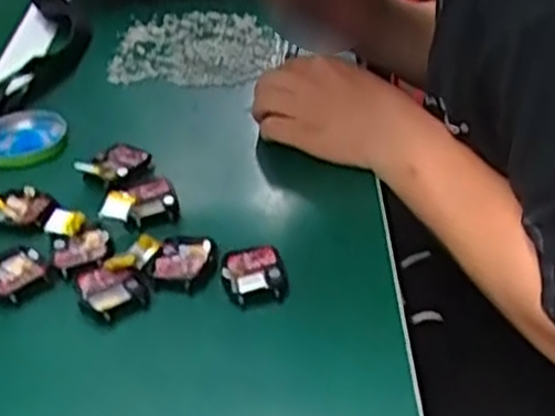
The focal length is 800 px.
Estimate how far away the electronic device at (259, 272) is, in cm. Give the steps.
Edges: (221, 276), (287, 276)
Real span ≈ 4.2 cm
Span in the image = 287 − 221 = 66 px
Distance from the camera = focal length × real span / span in the image = 800 × 4.2 / 66 = 50.9 cm
